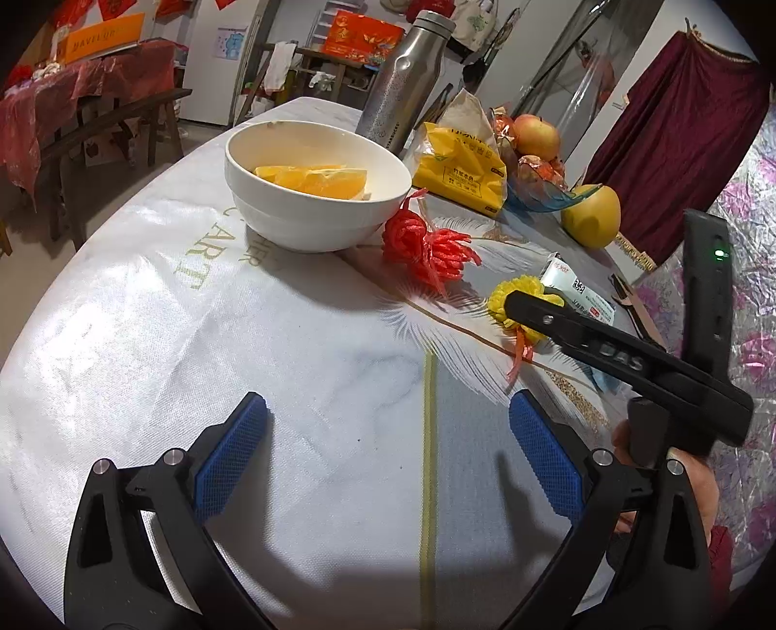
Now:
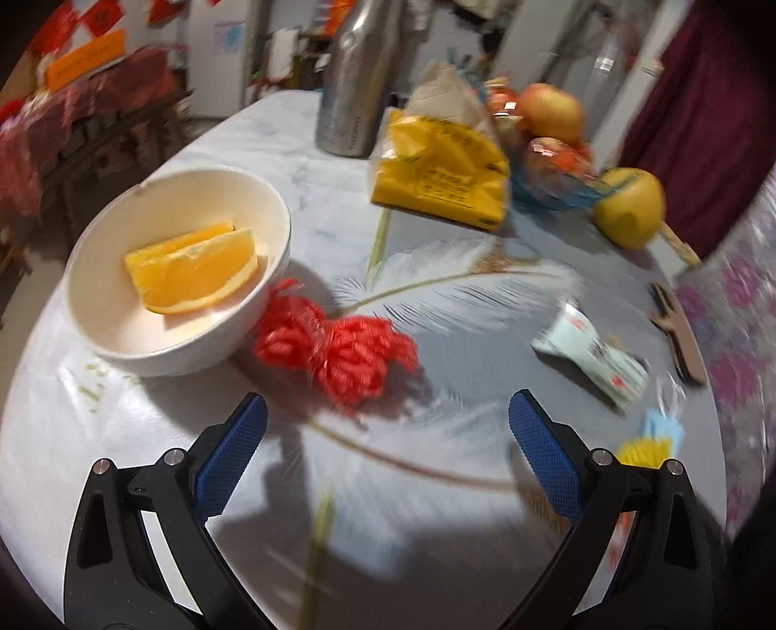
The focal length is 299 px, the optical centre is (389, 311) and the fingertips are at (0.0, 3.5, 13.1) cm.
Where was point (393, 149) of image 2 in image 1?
[431, 148]
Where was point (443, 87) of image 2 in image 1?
[467, 110]
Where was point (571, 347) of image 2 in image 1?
[560, 284]
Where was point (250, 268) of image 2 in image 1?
[361, 197]
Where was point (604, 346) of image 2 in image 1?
[583, 286]
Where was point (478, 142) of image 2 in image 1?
[487, 152]
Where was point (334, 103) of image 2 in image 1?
[379, 110]
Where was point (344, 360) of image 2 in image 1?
[441, 251]
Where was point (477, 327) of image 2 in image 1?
[495, 269]
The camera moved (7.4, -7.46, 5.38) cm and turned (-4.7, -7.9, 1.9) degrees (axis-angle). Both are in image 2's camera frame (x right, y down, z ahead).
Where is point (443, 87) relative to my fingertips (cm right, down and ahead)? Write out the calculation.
Same point in image 1: (467, 110)
Lens distortion: too large to triangulate
Depth ≈ 19.1 cm
Right of the camera ≈ 4.4 cm
Down from the camera ≈ -18.4 cm
Offset = (right, down, depth) − fingertips = (4.4, -18.4, 19.1) − (0.0, 3.5, 13.1) = (4.4, -21.9, 6.0) cm
Between the fingers? no
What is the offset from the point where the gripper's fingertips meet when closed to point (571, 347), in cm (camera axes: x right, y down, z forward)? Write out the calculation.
Same point in image 1: (560, 284)
Lens distortion: too large to triangulate
Depth ≈ 16.6 cm
Right of the camera ≈ 11.7 cm
Down from the camera ≈ 2.3 cm
Offset = (right, down, depth) − fingertips = (11.7, 2.3, 16.6) − (0.0, 3.5, 13.1) = (11.7, -1.2, 3.5) cm
Between the fingers? no
